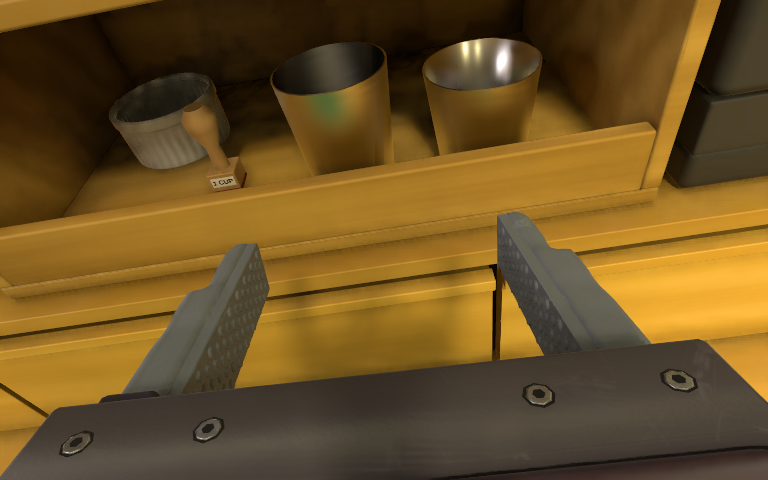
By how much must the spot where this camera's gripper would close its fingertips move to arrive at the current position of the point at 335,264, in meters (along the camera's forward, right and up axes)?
(0.133, -0.030, -0.011)

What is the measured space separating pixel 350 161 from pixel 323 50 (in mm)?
83

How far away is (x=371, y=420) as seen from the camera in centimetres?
6.8

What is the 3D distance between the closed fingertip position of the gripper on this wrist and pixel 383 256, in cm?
13.1

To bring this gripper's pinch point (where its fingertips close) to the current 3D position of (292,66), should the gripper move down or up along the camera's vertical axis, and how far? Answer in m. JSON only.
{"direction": "up", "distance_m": 0.121}

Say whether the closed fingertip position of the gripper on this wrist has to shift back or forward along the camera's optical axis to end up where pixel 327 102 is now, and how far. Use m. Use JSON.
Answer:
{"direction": "forward", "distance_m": 0.098}

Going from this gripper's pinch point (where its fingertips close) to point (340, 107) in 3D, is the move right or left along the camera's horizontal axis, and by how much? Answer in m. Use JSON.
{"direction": "left", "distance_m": 0.024}

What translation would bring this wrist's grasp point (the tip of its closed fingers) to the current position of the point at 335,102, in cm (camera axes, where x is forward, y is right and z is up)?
(9.8, -2.6, 8.4)

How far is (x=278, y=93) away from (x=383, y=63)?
0.215 ft

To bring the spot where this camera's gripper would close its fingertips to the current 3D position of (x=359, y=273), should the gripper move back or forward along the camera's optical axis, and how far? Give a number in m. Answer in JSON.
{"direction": "forward", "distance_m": 0.129}

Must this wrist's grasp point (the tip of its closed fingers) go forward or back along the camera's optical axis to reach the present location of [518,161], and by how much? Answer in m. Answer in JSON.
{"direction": "forward", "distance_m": 0.099}

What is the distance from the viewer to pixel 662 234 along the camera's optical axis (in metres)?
0.282

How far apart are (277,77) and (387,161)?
9.0 centimetres

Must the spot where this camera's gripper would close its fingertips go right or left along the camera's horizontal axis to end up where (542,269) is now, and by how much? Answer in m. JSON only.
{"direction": "right", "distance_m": 0.044}

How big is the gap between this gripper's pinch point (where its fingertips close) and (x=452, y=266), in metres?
0.137

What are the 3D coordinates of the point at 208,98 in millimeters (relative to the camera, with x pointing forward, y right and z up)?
(382, -147, 119)

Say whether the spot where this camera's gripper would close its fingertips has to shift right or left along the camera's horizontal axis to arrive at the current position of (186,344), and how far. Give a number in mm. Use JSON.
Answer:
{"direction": "left", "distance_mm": 46}

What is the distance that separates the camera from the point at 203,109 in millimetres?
312

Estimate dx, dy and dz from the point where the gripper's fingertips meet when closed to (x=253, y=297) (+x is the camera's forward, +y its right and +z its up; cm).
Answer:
(-1.5, -4.1, -1.4)

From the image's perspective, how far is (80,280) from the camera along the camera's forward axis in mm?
312
